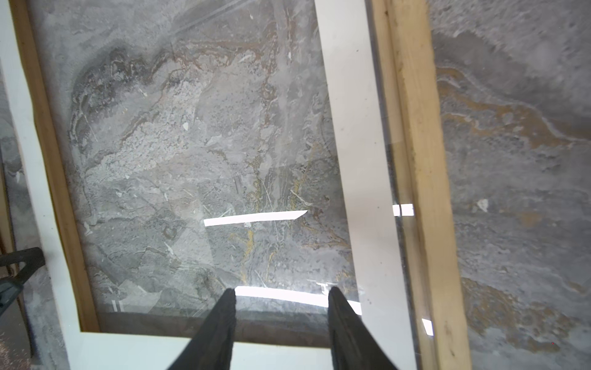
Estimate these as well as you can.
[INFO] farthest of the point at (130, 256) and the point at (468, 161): The point at (130, 256)
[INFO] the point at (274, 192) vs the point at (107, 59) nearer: The point at (274, 192)
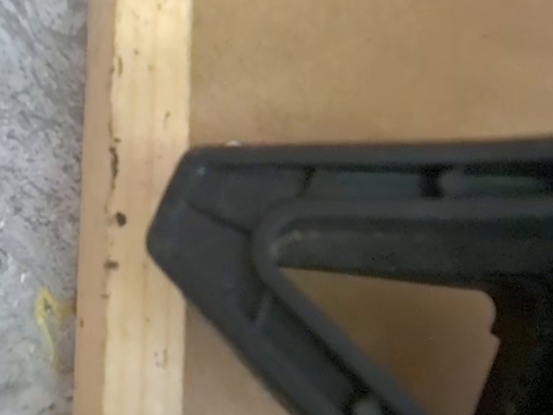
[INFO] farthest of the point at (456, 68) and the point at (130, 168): The point at (456, 68)
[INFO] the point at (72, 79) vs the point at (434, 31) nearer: The point at (72, 79)
